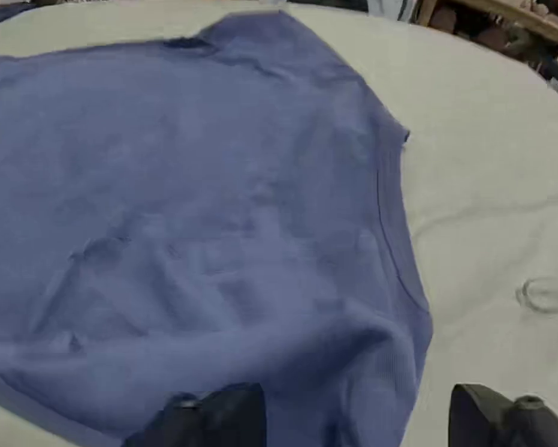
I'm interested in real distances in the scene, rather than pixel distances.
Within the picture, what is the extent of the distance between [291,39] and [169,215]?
327mm

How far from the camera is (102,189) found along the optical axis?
23.3 cm

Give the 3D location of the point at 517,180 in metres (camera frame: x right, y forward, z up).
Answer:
(0.245, 0.293, 0.049)

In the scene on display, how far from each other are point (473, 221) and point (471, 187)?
5.1cm

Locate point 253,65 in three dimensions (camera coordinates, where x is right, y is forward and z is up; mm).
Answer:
(-36, 383, 187)

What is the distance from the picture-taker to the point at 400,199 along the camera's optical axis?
0.24 m

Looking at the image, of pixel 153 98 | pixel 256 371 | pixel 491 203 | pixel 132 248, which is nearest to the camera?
pixel 256 371

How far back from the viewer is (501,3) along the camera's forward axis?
101.8cm

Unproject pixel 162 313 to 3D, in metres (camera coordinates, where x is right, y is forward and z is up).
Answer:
(-0.062, 0.169, -0.045)

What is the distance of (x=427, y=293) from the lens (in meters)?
0.19

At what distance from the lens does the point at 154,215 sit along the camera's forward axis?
0.715 ft

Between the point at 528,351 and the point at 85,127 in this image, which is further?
the point at 85,127

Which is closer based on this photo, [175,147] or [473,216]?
[473,216]

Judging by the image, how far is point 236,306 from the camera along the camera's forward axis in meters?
0.17

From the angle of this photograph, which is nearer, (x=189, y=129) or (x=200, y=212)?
(x=200, y=212)

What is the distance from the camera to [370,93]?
354mm

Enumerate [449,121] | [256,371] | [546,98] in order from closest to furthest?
[256,371]
[449,121]
[546,98]

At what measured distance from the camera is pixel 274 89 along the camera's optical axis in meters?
0.35

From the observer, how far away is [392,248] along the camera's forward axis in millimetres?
205

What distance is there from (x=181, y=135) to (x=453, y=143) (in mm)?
275

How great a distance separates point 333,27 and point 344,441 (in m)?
0.73

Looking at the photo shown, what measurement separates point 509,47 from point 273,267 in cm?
230.7

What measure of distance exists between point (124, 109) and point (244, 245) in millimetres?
212
